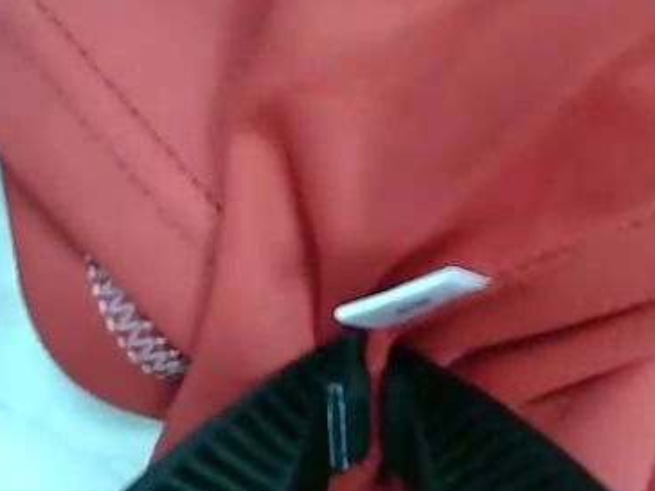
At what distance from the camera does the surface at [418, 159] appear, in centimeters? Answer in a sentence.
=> The camera is 12.1 centimeters from the surface at [418, 159].
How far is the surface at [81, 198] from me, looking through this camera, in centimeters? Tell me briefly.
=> Around 13.1 centimeters.
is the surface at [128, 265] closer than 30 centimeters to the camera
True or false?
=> true
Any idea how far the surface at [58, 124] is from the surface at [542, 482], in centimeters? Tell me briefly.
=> Somewhere around 8.9 centimeters.
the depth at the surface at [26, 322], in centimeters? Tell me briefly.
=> 14.4 centimeters, roughly.
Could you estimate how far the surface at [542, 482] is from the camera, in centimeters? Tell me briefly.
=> 9.3 centimeters, roughly.
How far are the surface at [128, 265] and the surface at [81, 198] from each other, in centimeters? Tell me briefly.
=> Best guess: 1.3 centimeters.
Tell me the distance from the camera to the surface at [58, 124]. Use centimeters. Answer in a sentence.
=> Its depth is about 13.1 centimeters.
